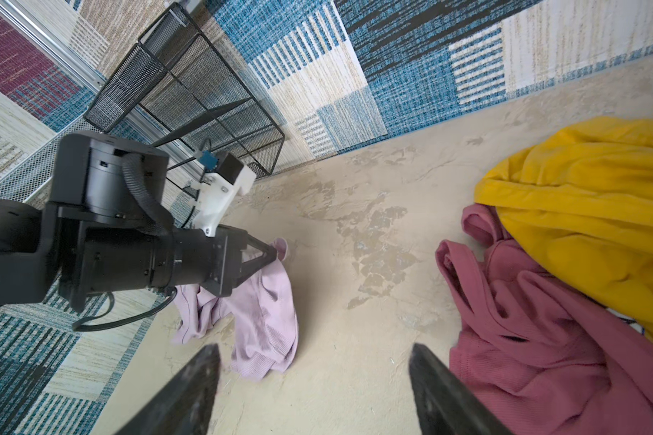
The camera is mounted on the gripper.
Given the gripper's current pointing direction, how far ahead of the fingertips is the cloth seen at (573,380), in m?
About 0.049 meters.
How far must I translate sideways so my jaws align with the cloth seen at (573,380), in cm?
Right by 19.0 centimeters.
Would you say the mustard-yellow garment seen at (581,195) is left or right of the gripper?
Right.
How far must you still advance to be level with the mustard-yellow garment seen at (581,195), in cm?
About 12.4 centimeters.
